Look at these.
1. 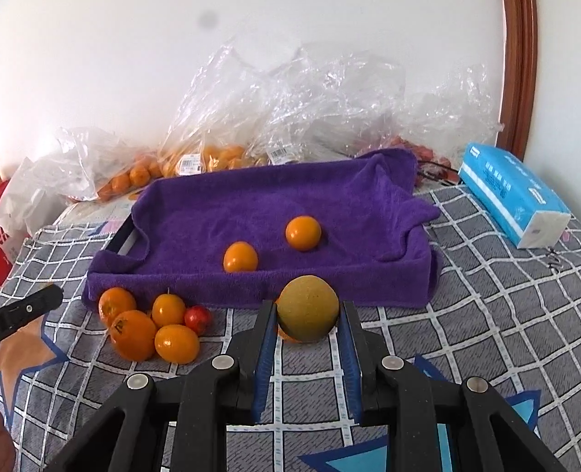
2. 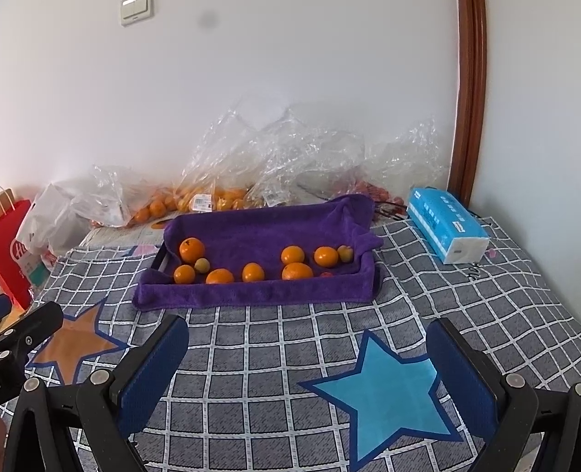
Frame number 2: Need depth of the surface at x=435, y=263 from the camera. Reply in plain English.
Its depth is about 40 cm.

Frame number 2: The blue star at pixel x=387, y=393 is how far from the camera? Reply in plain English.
Its depth is about 24 cm.

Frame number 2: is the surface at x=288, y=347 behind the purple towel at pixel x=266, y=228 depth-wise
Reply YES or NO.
NO

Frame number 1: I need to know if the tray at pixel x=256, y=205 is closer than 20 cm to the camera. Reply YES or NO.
NO

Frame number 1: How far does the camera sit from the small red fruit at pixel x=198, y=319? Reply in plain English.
It's 21 cm away.

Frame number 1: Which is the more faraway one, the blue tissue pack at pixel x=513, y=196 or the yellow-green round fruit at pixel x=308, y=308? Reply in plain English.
That's the blue tissue pack.

